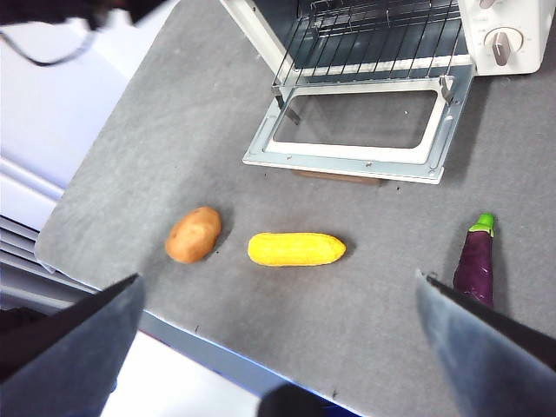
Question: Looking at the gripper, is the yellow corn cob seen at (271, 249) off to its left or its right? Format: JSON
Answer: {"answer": "left"}

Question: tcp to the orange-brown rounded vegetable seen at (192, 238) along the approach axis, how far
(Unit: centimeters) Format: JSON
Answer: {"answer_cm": 39.1}

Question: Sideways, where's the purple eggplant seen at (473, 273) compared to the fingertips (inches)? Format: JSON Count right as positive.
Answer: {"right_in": 7.0}

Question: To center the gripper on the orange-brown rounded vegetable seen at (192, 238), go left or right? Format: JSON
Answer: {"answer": "left"}

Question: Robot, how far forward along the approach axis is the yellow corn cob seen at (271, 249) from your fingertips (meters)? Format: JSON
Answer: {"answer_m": 0.323}

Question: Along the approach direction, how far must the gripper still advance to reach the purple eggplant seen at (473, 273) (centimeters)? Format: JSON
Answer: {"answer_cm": 20.5}

